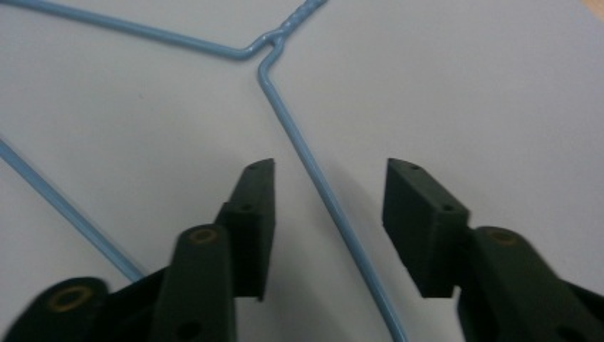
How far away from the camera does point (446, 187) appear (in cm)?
13.7

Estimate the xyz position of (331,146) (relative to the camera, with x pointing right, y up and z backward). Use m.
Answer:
(0.013, 0.011, -0.140)

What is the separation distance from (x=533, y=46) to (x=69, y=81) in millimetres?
226

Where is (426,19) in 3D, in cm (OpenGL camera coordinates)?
(6.3, 7.6, -15.5)

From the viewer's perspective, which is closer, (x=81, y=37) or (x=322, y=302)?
(x=322, y=302)

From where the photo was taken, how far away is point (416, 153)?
5.53 inches

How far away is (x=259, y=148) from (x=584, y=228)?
148mm

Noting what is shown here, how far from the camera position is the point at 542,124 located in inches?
5.72

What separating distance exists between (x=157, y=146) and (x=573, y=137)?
0.631ft

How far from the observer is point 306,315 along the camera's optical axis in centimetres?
12.5

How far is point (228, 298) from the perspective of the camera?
2.17 inches

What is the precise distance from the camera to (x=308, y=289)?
127 millimetres

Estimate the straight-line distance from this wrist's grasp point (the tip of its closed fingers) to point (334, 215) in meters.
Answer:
0.025

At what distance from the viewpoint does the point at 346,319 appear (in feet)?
0.410

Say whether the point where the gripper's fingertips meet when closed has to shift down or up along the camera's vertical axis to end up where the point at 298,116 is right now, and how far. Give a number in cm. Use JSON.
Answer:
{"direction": "up", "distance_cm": 3.2}

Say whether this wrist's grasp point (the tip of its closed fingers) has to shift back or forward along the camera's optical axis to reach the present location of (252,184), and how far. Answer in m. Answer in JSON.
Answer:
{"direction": "back", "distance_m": 0.025}

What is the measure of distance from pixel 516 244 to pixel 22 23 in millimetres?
217

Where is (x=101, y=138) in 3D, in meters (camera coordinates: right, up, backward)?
(-0.090, 0.014, -0.138)

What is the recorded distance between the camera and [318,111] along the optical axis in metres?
0.143

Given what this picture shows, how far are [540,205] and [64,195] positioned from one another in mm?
209

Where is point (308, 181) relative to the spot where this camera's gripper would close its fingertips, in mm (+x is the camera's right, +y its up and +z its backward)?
(-6, 2, -24)

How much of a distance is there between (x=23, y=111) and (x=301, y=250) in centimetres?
14.0

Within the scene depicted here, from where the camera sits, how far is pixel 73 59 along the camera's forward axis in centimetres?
14.6
